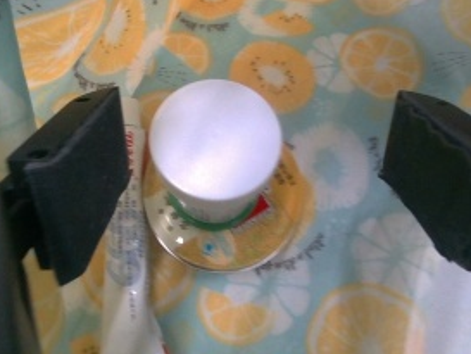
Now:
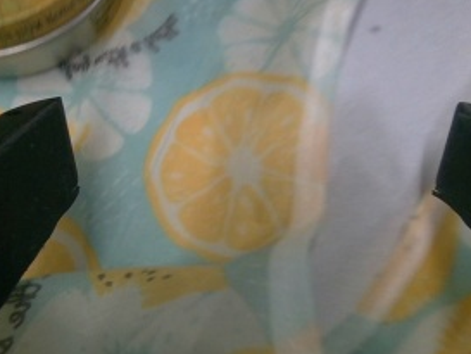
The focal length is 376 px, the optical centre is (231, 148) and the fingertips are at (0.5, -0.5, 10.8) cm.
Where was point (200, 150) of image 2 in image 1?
[340, 332]
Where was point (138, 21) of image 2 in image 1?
[302, 239]
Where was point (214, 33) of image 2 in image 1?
[348, 248]
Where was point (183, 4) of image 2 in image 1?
[327, 224]
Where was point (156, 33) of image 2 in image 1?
[310, 245]
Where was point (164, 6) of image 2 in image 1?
[316, 226]
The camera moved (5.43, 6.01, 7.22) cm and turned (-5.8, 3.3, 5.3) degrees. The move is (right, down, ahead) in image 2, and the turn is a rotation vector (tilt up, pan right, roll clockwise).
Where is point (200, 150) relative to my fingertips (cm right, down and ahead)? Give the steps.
Match in image 1: (340, 332)
Lens distortion: small
Without the rotation = (340, 332) rotated by (5.8, -3.3, -5.3) degrees = (327, 275)
Disparity in x = 327 - 200 = 127 px
Pixels from centre = 327 - 231 = 96 px
Depth = (focal length * move right - pixels from centre * move ahead) / disparity = (376 * 5.43 - 96 * 7.22) / 127 = (2041.68 - 693.12) / 127 = 1348.56 / 127 = 10.6 cm
Right of the camera = (x - centre x) * depth / focal length = (200 - 231) * 10.6 / 376 = -0.9 cm
Down from the camera = (y - centre y) * depth / focal length = (150 - 148) * 10.6 / 376 = 0.1 cm
Offset = (right, down, depth) - fingertips = (-0.9, 0.1, 10.6) - (0.5, -0.5, 10.8) = (-1.4, 0.6, -0.2) cm
Between the fingers? yes
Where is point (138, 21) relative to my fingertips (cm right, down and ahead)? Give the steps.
Match in image 1: (302, 239)
Lens distortion: small
Without the rotation = (302, 239) rotated by (5.8, -3.3, -5.3) degrees = (285, 193)
Disparity in y = 193 - 21 = 172 px
Pixels from centre = 193 - 148 = 45 px
Depth = (focal length * move down - pixels from centre * move ahead) / disparity = (376 * 6.01 - 45 * 7.22) / 172 = (2259.76 - 324.9) / 172 = 1934.86 / 172 = 11.2 cm
Right of the camera = (x - centre x) * depth / focal length = (138 - 231) * 11.2 / 376 = -2.8 cm
Down from the camera = (y - centre y) * depth / focal length = (21 - 148) * 11.2 / 376 = -3.8 cm
Offset = (right, down, depth) - fingertips = (-2.8, -3.8, 11.2) - (0.5, -0.5, 10.8) = (-3.3, -3.3, 0.4) cm
Between the fingers? no
